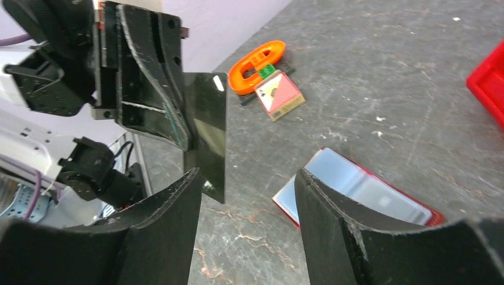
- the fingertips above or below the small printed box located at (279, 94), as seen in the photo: below
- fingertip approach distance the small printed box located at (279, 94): 27.0 centimeters
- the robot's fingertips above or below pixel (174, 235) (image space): above
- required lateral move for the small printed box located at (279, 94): right
